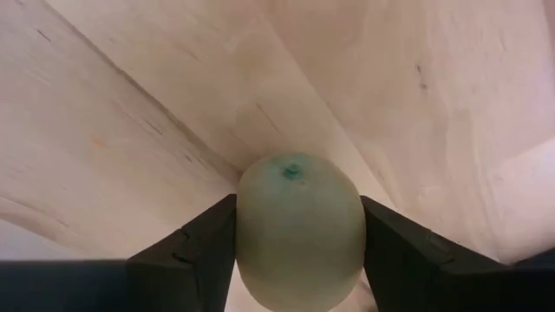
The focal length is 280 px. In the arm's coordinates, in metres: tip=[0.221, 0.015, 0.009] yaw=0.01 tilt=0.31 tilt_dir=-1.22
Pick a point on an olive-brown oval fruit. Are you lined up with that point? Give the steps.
Olive-brown oval fruit: pixel (300, 230)
Where the gripper would land: (302, 205)
Error right in the picture ≈ -0.006 m
Error up in the picture ≈ 0.014 m, ignoring height (the point only appears below the landing spot because of the viewpoint)
Picture right, in the arm's axes = (cos(yaw), sin(yaw)) = (cos(0.01), sin(0.01)) = (1.000, 0.010)
Picture up, in the arm's axes = (-sin(yaw), cos(yaw)) = (-0.010, 1.000)
Move = error right × picture right + error up × picture up = -0.006 × (1.000, 0.010) + 0.014 × (-0.010, 1.000) = (-0.006, 0.014) m
New position = tip + move = (0.221, 0.015) + (-0.006, 0.014) = (0.215, 0.029) m
Distance to move = √((-0.006)² + 0.014²) = 0.015 m
Lined up (within 0.02 m)? 0.015 < 0.02, so yes
